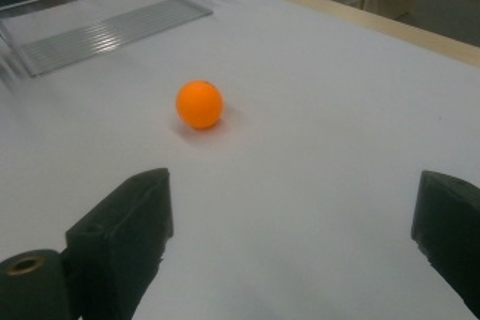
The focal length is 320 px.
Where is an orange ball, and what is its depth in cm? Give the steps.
Pixel: (199, 98)
Edges: (199, 81), (199, 127)
Span in the image = 127 - 81 = 46 px
Physical span: about 3.9 cm
Distance from the camera = focal length * physical span / span in the image = 320 * 3.9 / 46 = 27.1 cm
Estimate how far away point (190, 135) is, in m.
0.282
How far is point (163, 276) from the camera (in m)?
0.194
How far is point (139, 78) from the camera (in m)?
0.346
